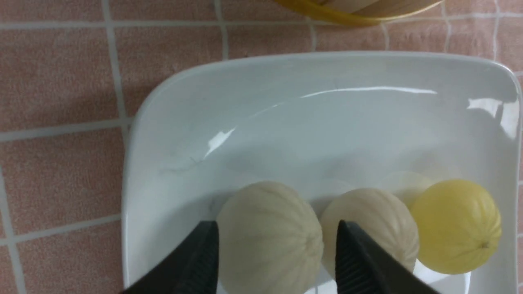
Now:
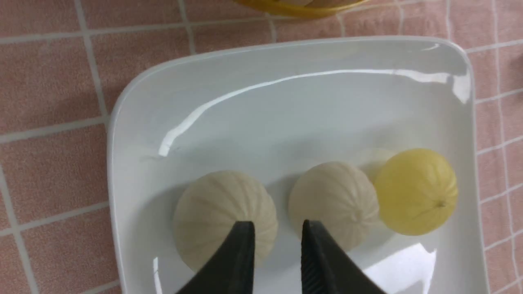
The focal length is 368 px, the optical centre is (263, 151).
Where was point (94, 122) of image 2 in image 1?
[110, 125]
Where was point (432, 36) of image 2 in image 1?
[479, 56]
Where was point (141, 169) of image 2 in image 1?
[158, 181]
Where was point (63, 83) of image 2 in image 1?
[79, 79]
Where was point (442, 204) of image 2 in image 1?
[485, 245]
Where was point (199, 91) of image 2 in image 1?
[229, 98]
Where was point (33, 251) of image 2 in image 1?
[29, 266]
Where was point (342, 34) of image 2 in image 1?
[386, 47]
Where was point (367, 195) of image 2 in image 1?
[407, 230]
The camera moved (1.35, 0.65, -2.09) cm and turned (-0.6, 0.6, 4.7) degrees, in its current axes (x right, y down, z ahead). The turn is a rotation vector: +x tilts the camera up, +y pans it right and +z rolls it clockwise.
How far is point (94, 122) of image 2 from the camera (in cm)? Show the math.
In image 1: (110, 125)
Lens distortion: small
With the camera's turn undone = (110, 125) rotated by (0.6, -0.6, -4.7) degrees = (104, 134)
Parallax in y = 134 - 122 = 12 px
Pixels from centre = 134 - 151 = -17 px
Depth = (focal length * move down - pixels from centre * move ahead) / parallax = (368 * 0.65 - (-17) * (-2.09)) / 12 = (239.2 - 35.53) / 12 = 203.67 / 12 = 17.0 cm
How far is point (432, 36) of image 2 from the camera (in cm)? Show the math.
In image 1: (479, 56)
Lens distortion: small
With the camera's turn undone = (479, 56) rotated by (0.6, -0.6, -4.7) degrees = (466, 35)
Parallax in x = 466 - 432 = 34 px
Pixels from centre = 466 - 263 = 203 px
Depth = (focal length * move right - pixels from centre * move ahead) / parallax = (368 * 1.35 - 203 * (-2.09)) / 34 = (496.8 - (-424.27)) / 34 = 921.07 / 34 = 27.1 cm
